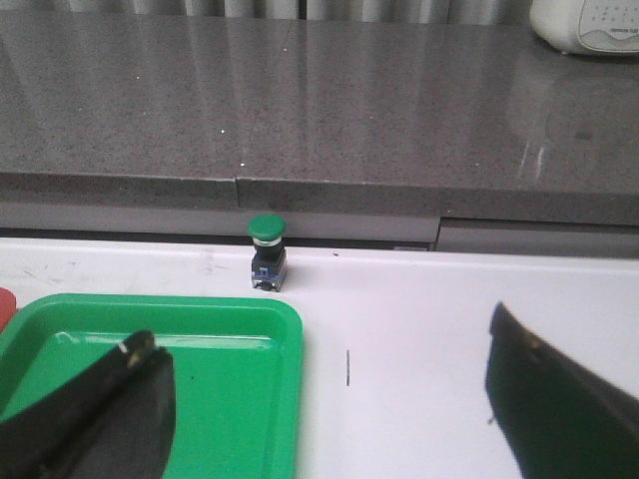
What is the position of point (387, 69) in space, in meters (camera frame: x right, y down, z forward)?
(0.116, -0.257, 0.800)

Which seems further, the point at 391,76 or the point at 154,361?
the point at 391,76

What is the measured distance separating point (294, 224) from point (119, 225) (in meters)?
0.21

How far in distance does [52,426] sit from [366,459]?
0.34m

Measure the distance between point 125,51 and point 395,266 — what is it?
24.15 inches

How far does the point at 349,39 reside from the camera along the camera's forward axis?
0.93m

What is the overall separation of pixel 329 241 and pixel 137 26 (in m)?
0.67

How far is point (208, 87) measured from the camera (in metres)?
0.72

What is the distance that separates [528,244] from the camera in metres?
0.57

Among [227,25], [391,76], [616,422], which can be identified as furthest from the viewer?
[227,25]

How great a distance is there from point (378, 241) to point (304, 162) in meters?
0.13

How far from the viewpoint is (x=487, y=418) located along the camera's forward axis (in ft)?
1.33

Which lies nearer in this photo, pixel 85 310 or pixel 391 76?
pixel 85 310

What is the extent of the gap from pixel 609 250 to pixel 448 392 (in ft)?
0.95

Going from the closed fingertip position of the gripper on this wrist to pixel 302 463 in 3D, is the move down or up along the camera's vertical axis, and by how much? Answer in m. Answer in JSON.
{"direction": "down", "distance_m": 0.146}

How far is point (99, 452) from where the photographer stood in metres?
0.09

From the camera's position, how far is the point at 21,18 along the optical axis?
3.260ft

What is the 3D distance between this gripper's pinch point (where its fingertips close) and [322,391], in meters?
0.33

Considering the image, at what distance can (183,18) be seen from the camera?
1017mm

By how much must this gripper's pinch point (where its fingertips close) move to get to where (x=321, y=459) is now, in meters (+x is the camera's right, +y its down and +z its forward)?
(0.001, 0.144, 0.260)

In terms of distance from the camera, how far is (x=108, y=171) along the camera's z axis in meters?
0.53

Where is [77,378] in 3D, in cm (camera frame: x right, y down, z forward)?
(-4.3, 2.7, 9.0)

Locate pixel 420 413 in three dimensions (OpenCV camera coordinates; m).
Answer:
(0.086, 0.154, 0.409)

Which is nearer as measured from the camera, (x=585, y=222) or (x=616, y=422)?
(x=616, y=422)

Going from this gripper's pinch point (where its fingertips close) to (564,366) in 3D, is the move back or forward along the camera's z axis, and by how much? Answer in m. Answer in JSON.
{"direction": "back", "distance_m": 0.026}

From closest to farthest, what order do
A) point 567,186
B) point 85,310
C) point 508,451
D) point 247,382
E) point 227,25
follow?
1. point 508,451
2. point 247,382
3. point 85,310
4. point 567,186
5. point 227,25

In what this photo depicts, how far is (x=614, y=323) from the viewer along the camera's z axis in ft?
1.60
